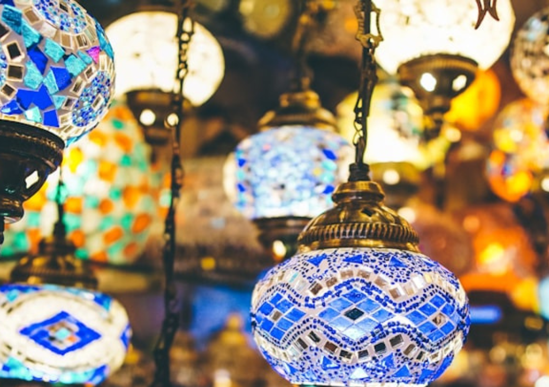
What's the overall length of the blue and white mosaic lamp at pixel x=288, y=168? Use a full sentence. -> Measured along its longest side, the blue and white mosaic lamp at pixel x=288, y=168 is about 0.18 meters.
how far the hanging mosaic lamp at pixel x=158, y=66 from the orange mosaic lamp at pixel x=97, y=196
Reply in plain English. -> Straight-line distance, the hanging mosaic lamp at pixel x=158, y=66 to the orange mosaic lamp at pixel x=97, y=196: 0.25 meters.
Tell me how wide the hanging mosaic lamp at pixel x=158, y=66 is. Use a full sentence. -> Side to side, the width of the hanging mosaic lamp at pixel x=158, y=66 is about 0.16 meters.
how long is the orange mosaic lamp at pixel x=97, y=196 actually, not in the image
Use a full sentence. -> The true length of the orange mosaic lamp at pixel x=97, y=196, not its pixel size, is 0.24 meters.
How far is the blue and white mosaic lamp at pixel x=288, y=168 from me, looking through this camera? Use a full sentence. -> From where the picture was taken, the blue and white mosaic lamp at pixel x=288, y=168 is about 1.48 meters away.
